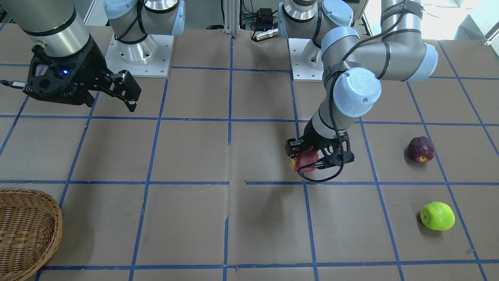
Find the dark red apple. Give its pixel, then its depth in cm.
(421, 149), 87.2 cm
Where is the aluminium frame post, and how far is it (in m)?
(231, 8), 1.089 m
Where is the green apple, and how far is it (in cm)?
(436, 216), 76.2 cm
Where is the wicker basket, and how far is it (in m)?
(31, 221), 0.748 m
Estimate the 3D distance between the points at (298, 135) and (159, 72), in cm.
58.6
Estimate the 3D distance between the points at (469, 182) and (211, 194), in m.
0.842
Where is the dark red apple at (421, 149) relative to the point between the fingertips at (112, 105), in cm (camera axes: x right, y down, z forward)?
83.9, 10.0, 29.7
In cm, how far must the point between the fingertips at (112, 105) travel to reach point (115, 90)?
7.7
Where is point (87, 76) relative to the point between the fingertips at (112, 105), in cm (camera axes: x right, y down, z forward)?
2.1, -3.1, -12.4
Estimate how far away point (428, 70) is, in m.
0.534
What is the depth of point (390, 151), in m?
0.937
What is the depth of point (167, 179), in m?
0.848
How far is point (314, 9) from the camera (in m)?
0.904
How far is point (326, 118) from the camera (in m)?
0.534
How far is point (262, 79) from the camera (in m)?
1.077
